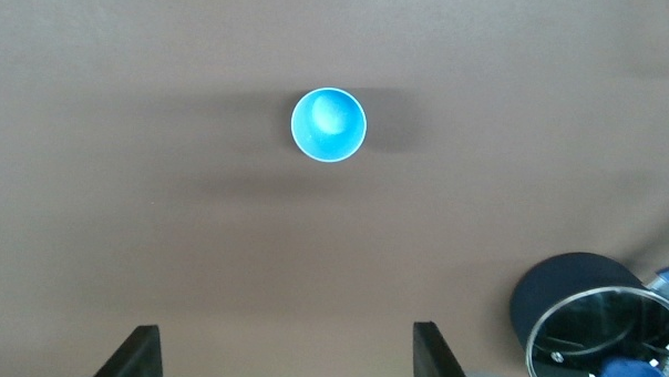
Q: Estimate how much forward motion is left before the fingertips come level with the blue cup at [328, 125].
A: Approximately 13.6 in
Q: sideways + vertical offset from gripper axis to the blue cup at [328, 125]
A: Right: 1.1 in and up: 2.9 in
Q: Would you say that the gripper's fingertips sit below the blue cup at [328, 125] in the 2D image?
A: Yes
